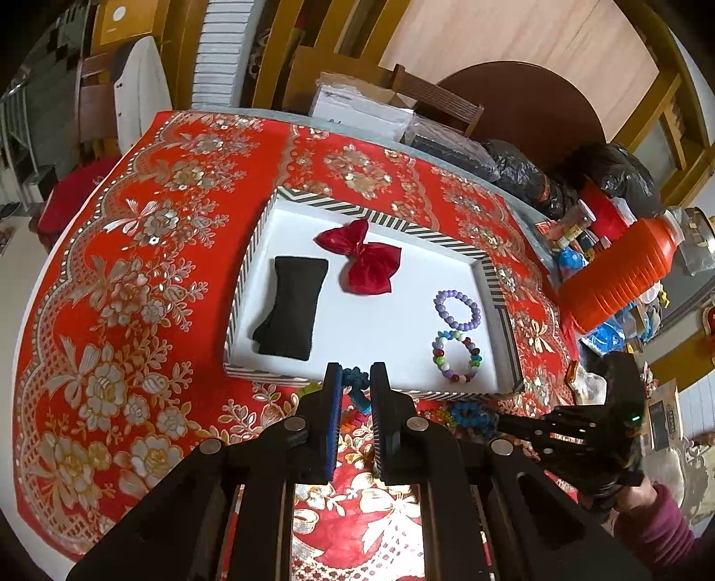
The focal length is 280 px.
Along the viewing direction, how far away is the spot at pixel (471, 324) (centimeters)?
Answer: 34.1
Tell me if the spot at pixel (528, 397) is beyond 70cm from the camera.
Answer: No.
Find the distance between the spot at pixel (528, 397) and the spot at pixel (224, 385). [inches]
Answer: 15.2
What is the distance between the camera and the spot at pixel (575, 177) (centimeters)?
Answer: 98.9
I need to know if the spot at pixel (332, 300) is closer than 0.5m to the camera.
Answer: Yes.
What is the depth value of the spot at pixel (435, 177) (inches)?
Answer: 22.2
